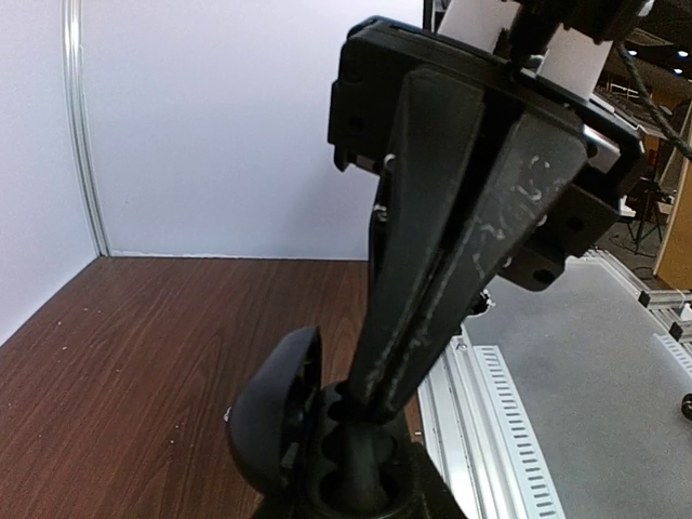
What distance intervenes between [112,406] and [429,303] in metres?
0.465

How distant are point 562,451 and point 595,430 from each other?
0.062 meters

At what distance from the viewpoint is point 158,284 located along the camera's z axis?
62.8cm

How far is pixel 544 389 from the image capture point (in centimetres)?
41.3

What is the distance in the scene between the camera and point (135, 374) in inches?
16.47

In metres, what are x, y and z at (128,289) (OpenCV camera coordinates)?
(-0.442, 0.036, 0.613)

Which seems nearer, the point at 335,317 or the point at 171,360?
the point at 171,360

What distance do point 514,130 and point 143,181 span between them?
84.1 centimetres

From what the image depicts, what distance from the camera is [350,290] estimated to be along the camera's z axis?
0.633 m

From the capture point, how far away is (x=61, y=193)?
0.621 meters

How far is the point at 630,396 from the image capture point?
0.384m

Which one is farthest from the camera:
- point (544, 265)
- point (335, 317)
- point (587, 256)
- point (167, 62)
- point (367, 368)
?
point (587, 256)

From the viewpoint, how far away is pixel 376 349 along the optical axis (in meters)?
0.069

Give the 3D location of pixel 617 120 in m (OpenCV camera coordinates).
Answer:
(0.083, -0.047, 0.087)

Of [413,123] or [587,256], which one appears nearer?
[413,123]

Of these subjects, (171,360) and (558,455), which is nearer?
(558,455)

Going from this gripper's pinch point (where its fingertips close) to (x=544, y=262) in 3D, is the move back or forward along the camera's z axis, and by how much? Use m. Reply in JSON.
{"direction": "forward", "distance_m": 0.022}

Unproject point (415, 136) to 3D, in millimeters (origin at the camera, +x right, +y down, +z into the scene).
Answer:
(13, -29, 75)

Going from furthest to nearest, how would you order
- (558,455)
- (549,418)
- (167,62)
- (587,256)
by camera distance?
(587,256) → (167,62) → (549,418) → (558,455)

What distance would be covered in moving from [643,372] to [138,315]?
0.822 m

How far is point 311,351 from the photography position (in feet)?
0.290

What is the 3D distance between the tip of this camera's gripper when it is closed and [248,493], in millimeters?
278

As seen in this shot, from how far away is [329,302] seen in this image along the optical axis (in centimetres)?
59.6

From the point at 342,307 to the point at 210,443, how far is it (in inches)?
12.09

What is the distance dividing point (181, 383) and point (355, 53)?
44.7cm

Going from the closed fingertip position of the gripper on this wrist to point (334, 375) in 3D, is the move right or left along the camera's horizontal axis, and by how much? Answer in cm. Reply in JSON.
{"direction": "left", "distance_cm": 2.7}

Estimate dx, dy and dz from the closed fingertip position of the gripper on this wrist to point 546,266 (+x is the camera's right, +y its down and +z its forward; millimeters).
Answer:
(66, -54, 23)
